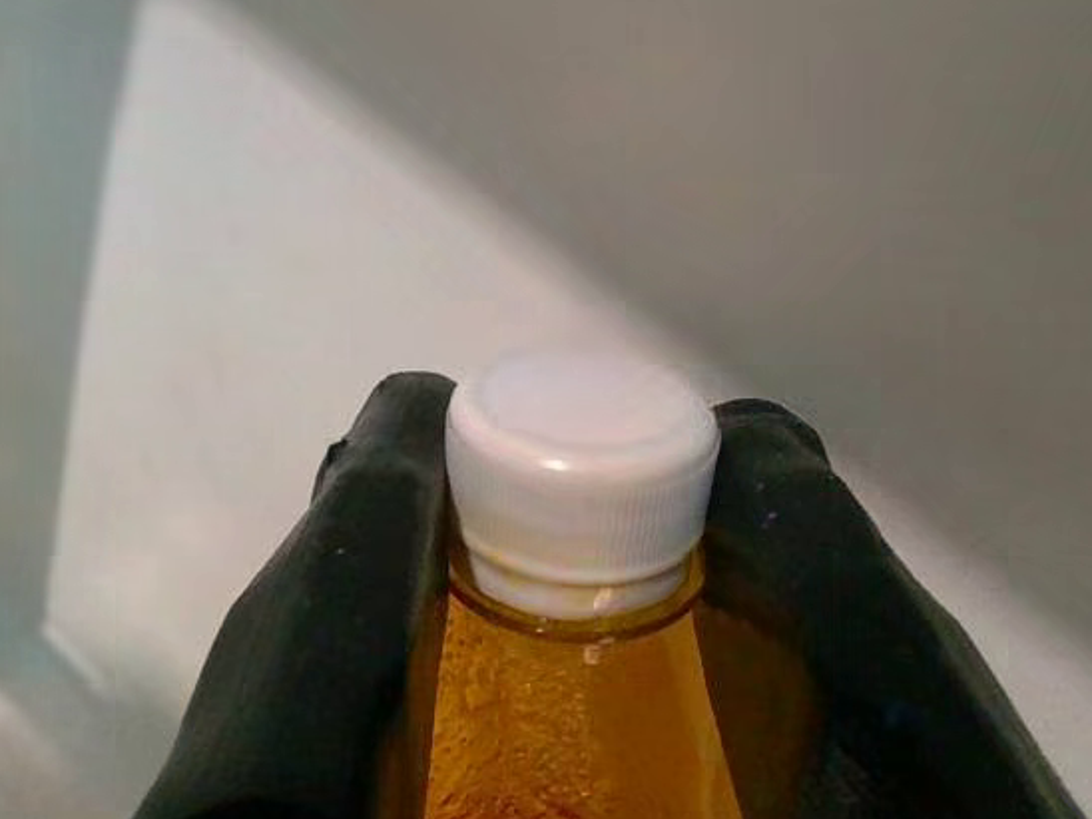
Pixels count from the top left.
Prompt: If the robot picked up the white cap near column 580, row 451, which way would it have to carry it in the image to reach the bottle, down or up?
Response: down

Prompt: Hey, can you tell me if the white cap near column 580, row 451 is wider than 1 cm? Reply YES or NO.
Response: YES.

